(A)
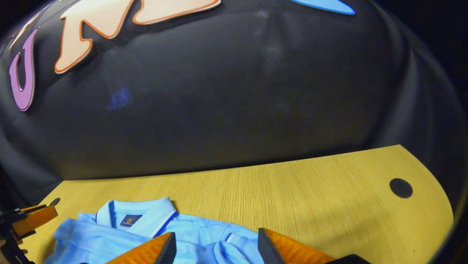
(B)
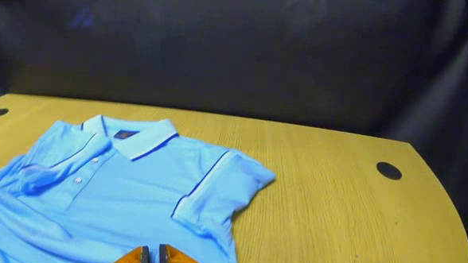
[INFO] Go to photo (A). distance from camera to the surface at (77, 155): 0.297 m
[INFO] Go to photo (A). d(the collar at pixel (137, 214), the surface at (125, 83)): 0.269 m
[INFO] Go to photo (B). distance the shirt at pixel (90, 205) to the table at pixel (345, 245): 0.299 m
